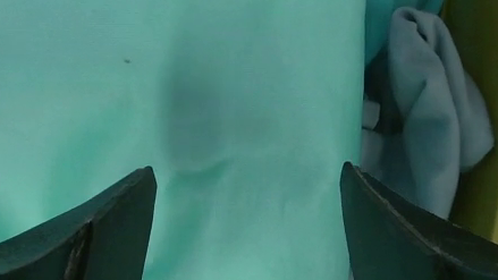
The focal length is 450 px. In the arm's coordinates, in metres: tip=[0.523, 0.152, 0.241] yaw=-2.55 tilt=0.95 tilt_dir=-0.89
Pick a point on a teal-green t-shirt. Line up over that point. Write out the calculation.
Teal-green t-shirt: at (108, 107)
Where the gripper would land: (260, 169)
Gap right in the image ≈ -0.059 m
Gap up in the image ≈ 0.025 m
Image right, in the arm's axes = (cos(yaw), sin(yaw)) = (cos(-2.55), sin(-2.55)) = (-0.830, -0.558)
Image up, in the arm's axes = (-sin(yaw), cos(yaw)) = (0.558, -0.830)
Move = gap right × image right + gap up × image up = -0.059 × (-0.830, -0.558) + 0.025 × (0.558, -0.830) = (0.063, 0.012) m
Target = tip + move = (0.523, 0.152) + (0.063, 0.012) = (0.586, 0.164) m
Distance to move = √(0.063² + 0.012²) = 0.064 m
Lined up before moving (within 0.02 m)? 0.064 ≥ 0.02, so no
